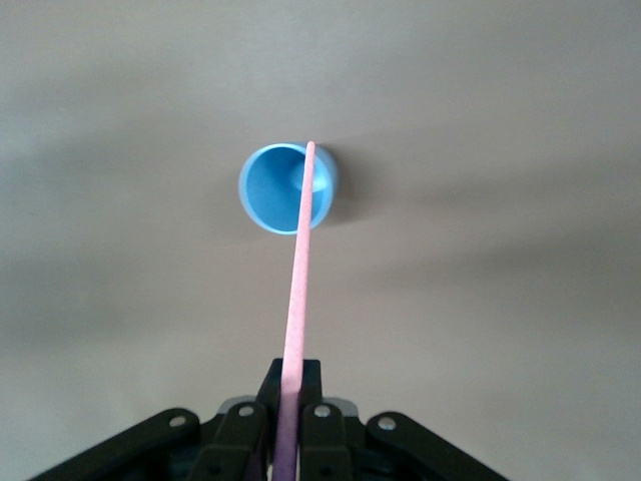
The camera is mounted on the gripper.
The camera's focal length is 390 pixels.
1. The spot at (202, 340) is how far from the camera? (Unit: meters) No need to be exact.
0.53 m
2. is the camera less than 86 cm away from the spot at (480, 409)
yes
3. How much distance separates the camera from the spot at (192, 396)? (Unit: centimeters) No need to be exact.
57 cm
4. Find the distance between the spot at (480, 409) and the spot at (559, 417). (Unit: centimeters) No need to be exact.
9 cm
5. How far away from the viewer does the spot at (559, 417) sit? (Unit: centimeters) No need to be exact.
48 cm
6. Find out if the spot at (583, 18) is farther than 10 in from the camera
yes
